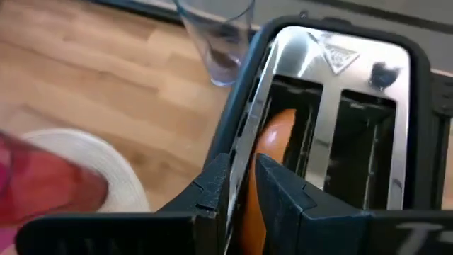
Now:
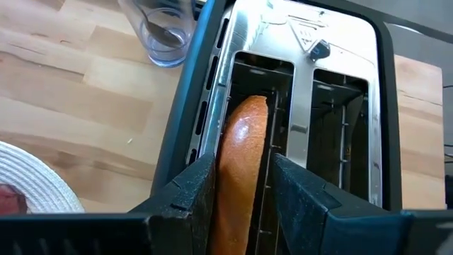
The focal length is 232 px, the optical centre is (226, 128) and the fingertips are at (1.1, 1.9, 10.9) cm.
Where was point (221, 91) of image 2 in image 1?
[259, 105]
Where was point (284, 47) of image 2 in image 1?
[316, 71]
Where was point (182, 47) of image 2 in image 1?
[238, 70]
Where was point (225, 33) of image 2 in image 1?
[267, 60]
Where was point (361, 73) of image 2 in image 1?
[390, 94]
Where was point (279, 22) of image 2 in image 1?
[314, 49]
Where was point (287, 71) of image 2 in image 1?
[318, 91]
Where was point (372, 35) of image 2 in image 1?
[406, 59]
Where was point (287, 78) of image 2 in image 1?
[317, 97]
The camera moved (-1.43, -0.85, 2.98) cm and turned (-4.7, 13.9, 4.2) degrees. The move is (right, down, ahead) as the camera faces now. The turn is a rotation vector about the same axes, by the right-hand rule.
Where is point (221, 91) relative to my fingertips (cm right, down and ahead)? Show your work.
Same point in image 1: (259, 105)
Lens distortion: small
With the camera's turn undone = (259, 105) rotated by (4.7, -13.9, -4.2) degrees = (200, 85)
Disparity in x = 200 - 221 = -21 px
Pixels from centre = 200 - 226 = -26 px
Depth = (focal length * move right - pixels from centre * move ahead) / disparity = (232 * (-1.43) - (-26) * 2.98) / (-21) = (-331.76 - (-77.48)) / (-21) = -254.28 / (-21) = 12.1 cm
Right of the camera = (x - centre x) * depth / focal length = (221 - 226) * 12.1 / 232 = -0.3 cm
Down from the camera = (y - centre y) * depth / focal length = (91 - 128) * 12.1 / 232 = -1.9 cm
From the fingertips = (right, down, depth) - fingertips = (-0.3, -1.9, 12.1) - (1.1, 1.9, 10.9) = (-1.4, -3.8, 1.2) cm
Between the fingers? no
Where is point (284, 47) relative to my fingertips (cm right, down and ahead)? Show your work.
Same point in image 1: (316, 71)
Lens distortion: small
With the camera's turn undone = (316, 71) rotated by (4.7, -13.9, -4.2) degrees = (252, 50)
Disparity in x = 252 - 284 = -32 px
Pixels from centre = 252 - 226 = 26 px
Depth = (focal length * move right - pixels from centre * move ahead) / disparity = (232 * (-1.43) - 26 * 2.98) / (-32) = (-331.76 - 77.48) / (-32) = -409.24 / (-32) = 12.8 cm
Right of the camera = (x - centre x) * depth / focal length = (284 - 226) * 12.8 / 232 = 3.2 cm
Down from the camera = (y - centre y) * depth / focal length = (47 - 128) * 12.8 / 232 = -4.5 cm
From the fingertips = (right, down, depth) - fingertips = (3.2, -4.5, 12.8) - (1.1, 1.9, 10.9) = (2.1, -6.4, 1.9) cm
Between the fingers? no
